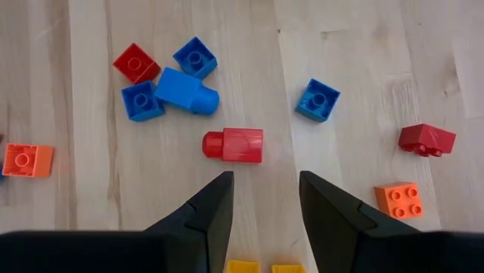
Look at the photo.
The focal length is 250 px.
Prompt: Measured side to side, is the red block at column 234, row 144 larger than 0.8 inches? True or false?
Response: true

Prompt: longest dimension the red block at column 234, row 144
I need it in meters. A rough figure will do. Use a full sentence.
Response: The physical length of the red block at column 234, row 144 comes to roughly 0.06 meters.

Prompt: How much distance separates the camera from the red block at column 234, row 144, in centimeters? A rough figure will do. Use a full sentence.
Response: Looking through the camera, the red block at column 234, row 144 is about 23 centimeters away.

